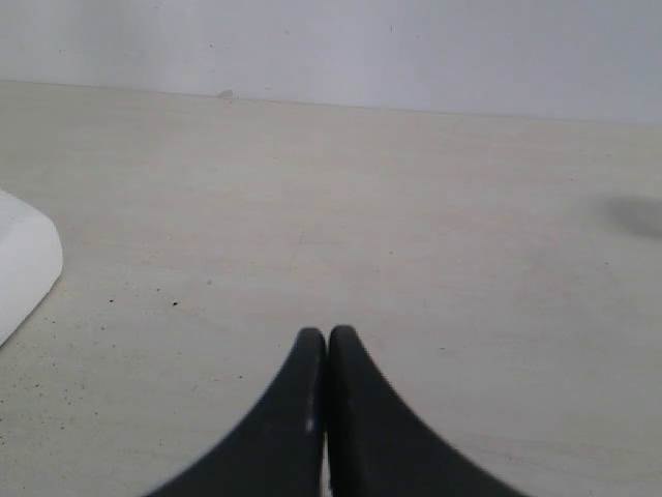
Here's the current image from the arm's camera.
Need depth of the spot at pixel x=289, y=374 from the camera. 9 cm
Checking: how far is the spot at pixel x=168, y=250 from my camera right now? 42 cm
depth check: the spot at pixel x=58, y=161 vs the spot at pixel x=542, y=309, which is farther the spot at pixel x=58, y=161
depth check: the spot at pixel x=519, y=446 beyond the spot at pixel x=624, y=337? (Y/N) N
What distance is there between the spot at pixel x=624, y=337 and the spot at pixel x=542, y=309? 5 cm
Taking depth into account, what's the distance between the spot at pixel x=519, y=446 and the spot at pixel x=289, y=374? 24 cm
